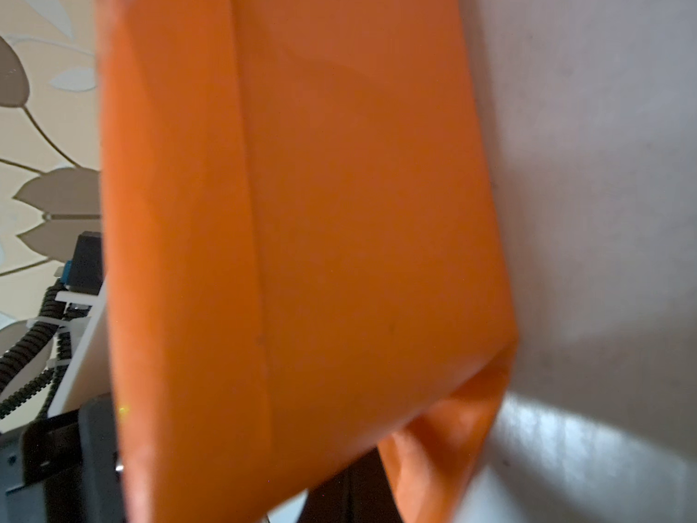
In camera coordinates, the surface at 573,457 has a depth of 0.071 metres.
The distance of the surface at 673,357 from the surface at 615,415 is about 0.016 metres.
In camera coordinates, the surface at 90,454 has a depth of 0.140 metres.
Depth-wise, of the surface at 2,284 and the surface at 615,415, the nearer is the surface at 615,415.
From where the picture was taken, the surface at 632,302 is about 0.056 metres away.
The surface at 673,357 appears at a camera distance of 0.054 metres.
